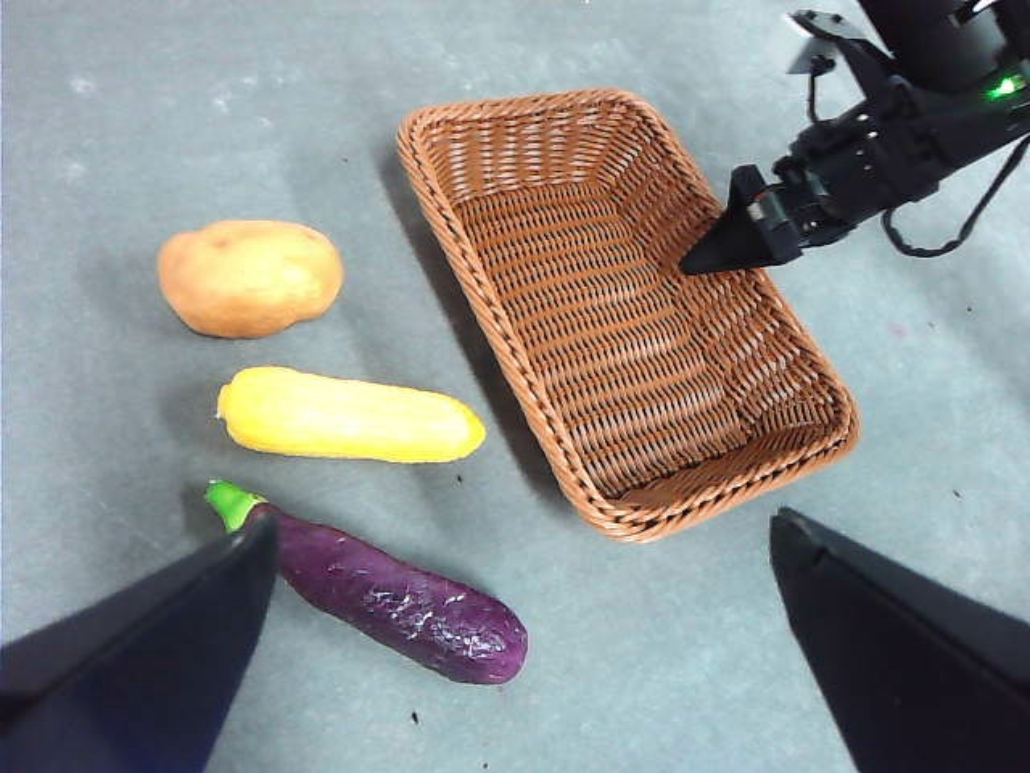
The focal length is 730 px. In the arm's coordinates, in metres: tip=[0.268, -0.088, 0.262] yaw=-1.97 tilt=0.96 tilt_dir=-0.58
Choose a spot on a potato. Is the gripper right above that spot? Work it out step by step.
Potato: pixel (250, 279)
Going straight down, the gripper lands at: (392, 740)
Offset right in the image ~ -0.098 m
Offset up in the image ~ 0.204 m
Image right, in the arm's axes = (cos(yaw), sin(yaw)) = (cos(-1.97), sin(-1.97)) = (-0.389, -0.921)
Image up, in the arm's axes = (-sin(yaw), cos(yaw)) = (0.921, -0.389)
Move = offset right * image right + offset up * image up = -0.098 * (-0.389, -0.921) + 0.204 * (0.921, -0.389) = (0.226, 0.011) m
Goal = tip + move = (0.268, -0.088) + (0.226, 0.011) = (0.494, -0.077) m
Distance to move = sqrt(0.226**2 + 0.011**2) = 0.226 m
Lined up (within 0.02 m)? 0.226 >= 0.02, so no
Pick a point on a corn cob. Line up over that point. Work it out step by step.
Corn cob: pixel (350, 416)
Going straight down, the gripper lands at: (392, 740)
Offset right in the image ~ -0.040 m
Offset up in the image ~ 0.141 m
Image right, in the arm's axes = (cos(yaw), sin(yaw)) = (cos(-1.97), sin(-1.97)) = (-0.389, -0.921)
Image up, in the arm's axes = (-sin(yaw), cos(yaw)) = (0.921, -0.389)
Move = offset right * image right + offset up * image up = -0.040 * (-0.389, -0.921) + 0.141 * (0.921, -0.389) = (0.145, -0.018) m
Goal = tip + move = (0.268, -0.088) + (0.145, -0.018) = (0.413, -0.106) m
Distance to move = sqrt(0.145**2 + (-0.018)**2) = 0.146 m
Lined up to begin with (within 0.02 m)? 0.146 >= 0.02, so no
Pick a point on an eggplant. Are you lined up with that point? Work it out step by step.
Eggplant: pixel (388, 588)
Going straight down, the gripper lands at: (392, 740)
Offset right in the image ~ -0.012 m
Offset up in the image ~ 0.057 m
Image right, in the arm's axes = (cos(yaw), sin(yaw)) = (cos(-1.97), sin(-1.97)) = (-0.389, -0.921)
Image up, in the arm's axes = (-sin(yaw), cos(yaw)) = (0.921, -0.389)
Move = offset right * image right + offset up * image up = -0.012 * (-0.389, -0.921) + 0.057 * (0.921, -0.389) = (0.057, -0.011) m
Goal = tip + move = (0.268, -0.088) + (0.057, -0.011) = (0.325, -0.099) m
Distance to move = sqrt(0.057**2 + (-0.011)**2) = 0.058 m
Lined up (within 0.02 m)? 0.058 >= 0.02, so no
